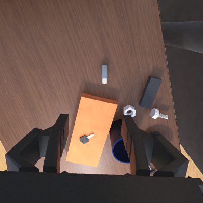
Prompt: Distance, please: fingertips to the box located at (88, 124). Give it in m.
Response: 0.333 metres

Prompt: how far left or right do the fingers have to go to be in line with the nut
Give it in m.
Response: 0.096 metres to the right

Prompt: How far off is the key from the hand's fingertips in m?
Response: 0.359 metres

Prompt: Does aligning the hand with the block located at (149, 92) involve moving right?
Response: yes

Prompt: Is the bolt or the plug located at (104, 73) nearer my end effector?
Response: the plug

